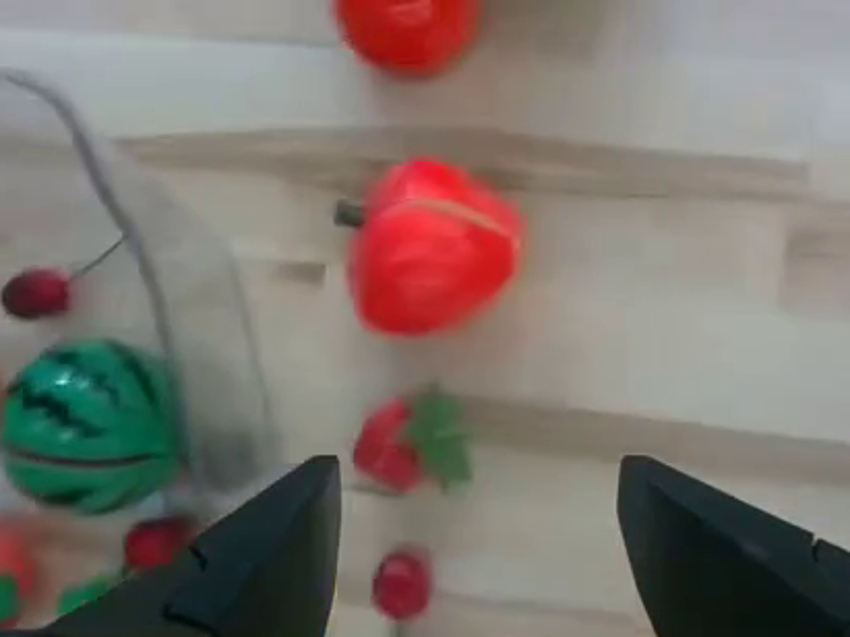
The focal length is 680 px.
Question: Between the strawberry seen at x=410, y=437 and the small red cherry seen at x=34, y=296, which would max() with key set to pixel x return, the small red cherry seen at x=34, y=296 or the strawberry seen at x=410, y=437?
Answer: the strawberry

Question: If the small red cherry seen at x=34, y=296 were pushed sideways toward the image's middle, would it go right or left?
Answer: right

